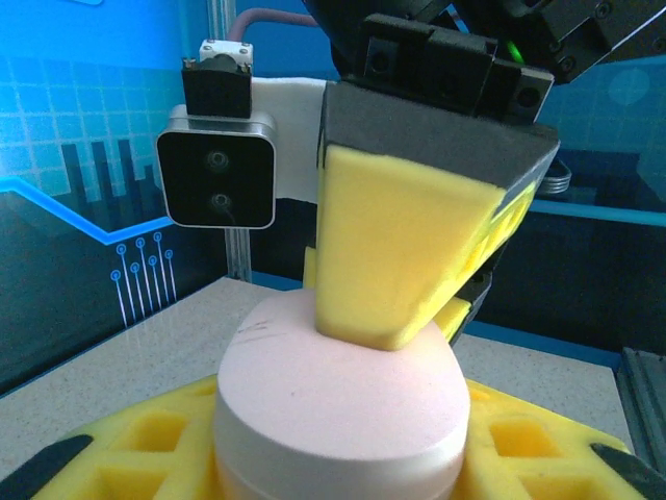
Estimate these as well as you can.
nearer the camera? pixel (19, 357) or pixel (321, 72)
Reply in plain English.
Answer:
Out of pixel (19, 357) and pixel (321, 72), closest to the camera is pixel (19, 357).
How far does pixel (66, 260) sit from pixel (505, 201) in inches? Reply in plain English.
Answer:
The actual distance between pixel (505, 201) and pixel (66, 260) is close to 25.8 inches.
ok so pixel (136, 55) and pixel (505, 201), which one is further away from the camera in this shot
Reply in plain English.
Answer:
Of the two, pixel (136, 55) and pixel (505, 201), the farther is pixel (136, 55).
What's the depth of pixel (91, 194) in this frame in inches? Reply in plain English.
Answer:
Pixel (91, 194) is at a depth of 23.5 inches.
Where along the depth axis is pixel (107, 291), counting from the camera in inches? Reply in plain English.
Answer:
Pixel (107, 291) appears at a camera distance of 25.5 inches.
